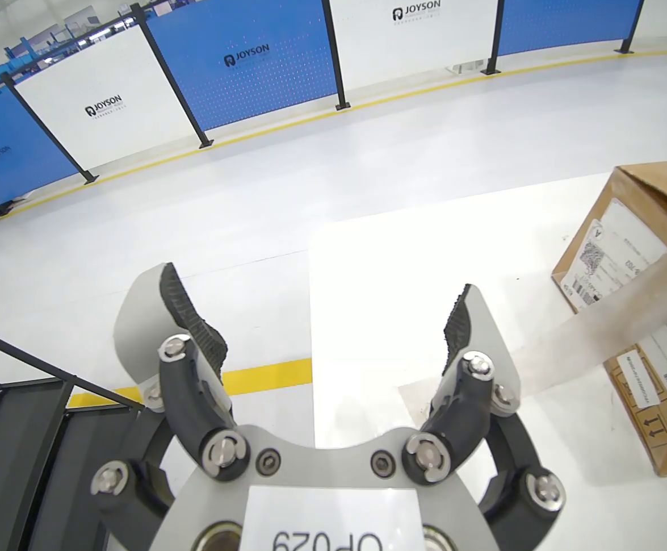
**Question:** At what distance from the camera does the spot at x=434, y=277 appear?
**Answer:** 40.9 cm

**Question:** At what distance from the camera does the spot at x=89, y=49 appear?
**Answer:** 186.9 cm

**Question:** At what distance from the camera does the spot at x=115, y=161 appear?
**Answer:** 259.1 cm

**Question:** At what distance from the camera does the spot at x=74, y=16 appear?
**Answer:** 254.6 cm

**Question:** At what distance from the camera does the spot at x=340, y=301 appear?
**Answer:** 42.7 cm

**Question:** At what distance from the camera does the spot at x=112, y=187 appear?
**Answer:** 238.3 cm

